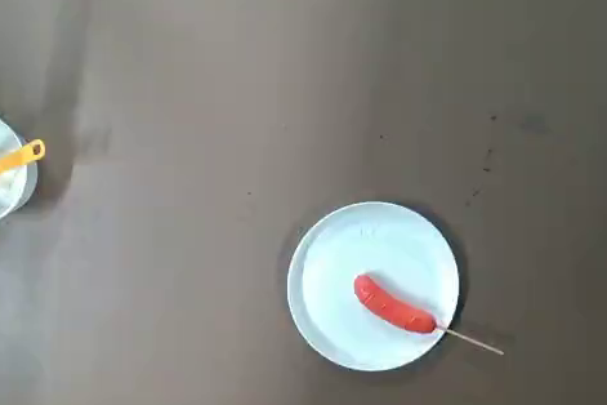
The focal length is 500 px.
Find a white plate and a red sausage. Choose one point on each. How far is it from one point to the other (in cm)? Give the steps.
White plate: pixel (384, 240), depth ≈ 54.3 cm
Red sausage: pixel (413, 319), depth ≈ 52.3 cm
Difference across the image ≈ 8.7 cm
Depth difference = 54.3 - 52.3 = 2.0 cm
Distance = √(difference across the image² + depth difference²) = √(8.7² + 2.0²) = 8.9 cm
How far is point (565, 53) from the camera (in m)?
0.52
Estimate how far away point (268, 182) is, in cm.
54.9
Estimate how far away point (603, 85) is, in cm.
52.2
